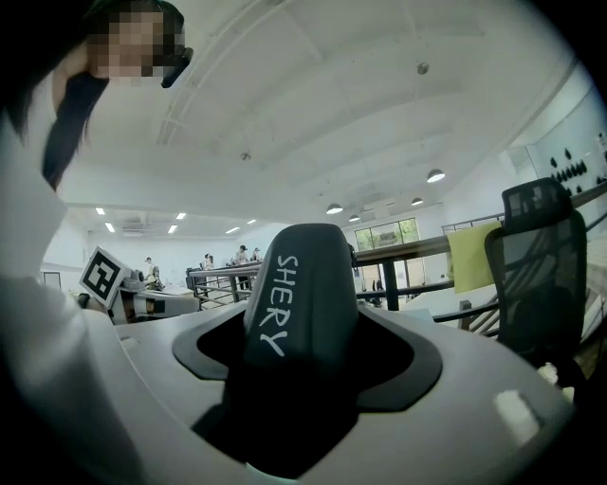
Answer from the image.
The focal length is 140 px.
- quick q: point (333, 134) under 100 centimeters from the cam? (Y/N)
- N
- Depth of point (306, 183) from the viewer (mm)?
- Approx. 4518 millimeters
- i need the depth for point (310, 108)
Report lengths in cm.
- Approx. 214.6 centimeters
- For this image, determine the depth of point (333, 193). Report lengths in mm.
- Approx. 5102 millimeters
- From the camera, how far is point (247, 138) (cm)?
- Approx. 245.4 centimeters
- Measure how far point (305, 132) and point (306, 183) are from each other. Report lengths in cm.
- Approx. 189.8 centimeters
